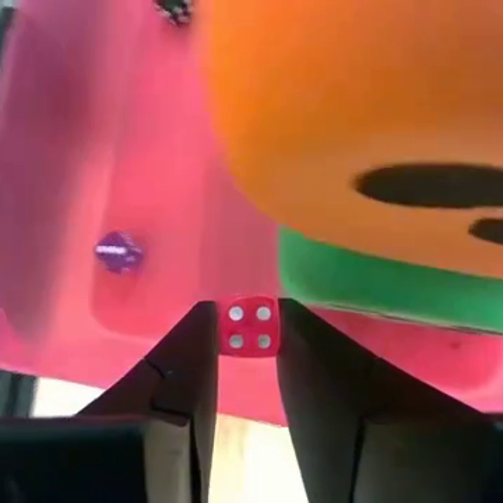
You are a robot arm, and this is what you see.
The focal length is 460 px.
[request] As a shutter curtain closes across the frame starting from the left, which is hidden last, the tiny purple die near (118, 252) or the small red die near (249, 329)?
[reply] the small red die
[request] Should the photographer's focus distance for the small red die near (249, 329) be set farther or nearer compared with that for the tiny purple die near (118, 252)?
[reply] nearer
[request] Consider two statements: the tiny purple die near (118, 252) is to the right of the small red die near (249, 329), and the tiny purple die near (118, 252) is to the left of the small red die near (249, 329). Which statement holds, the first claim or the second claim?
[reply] the second claim
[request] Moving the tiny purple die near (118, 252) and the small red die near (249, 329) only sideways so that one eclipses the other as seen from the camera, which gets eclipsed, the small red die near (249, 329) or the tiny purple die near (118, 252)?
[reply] the tiny purple die
